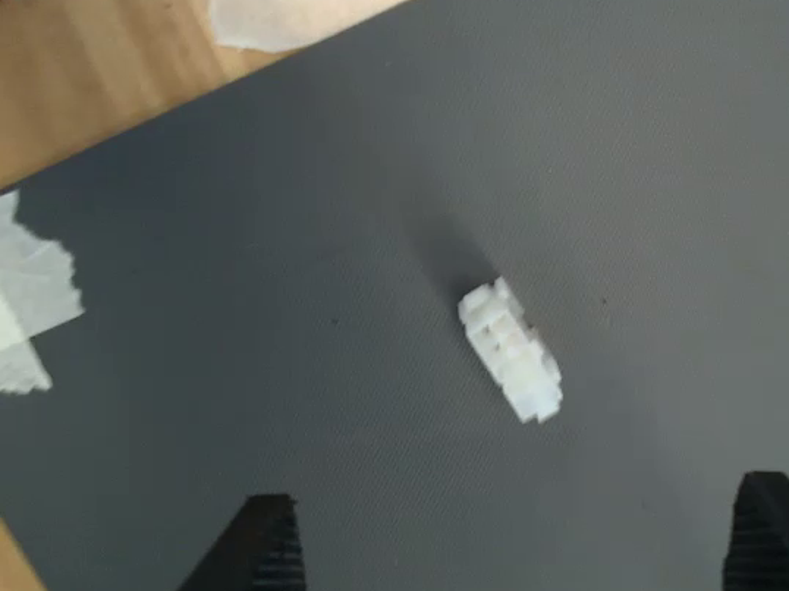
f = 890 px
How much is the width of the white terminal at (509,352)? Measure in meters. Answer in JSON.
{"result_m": 0.014}
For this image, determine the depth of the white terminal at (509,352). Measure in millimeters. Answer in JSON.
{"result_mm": 191}
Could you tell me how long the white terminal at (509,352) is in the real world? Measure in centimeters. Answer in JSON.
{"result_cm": 3.2}
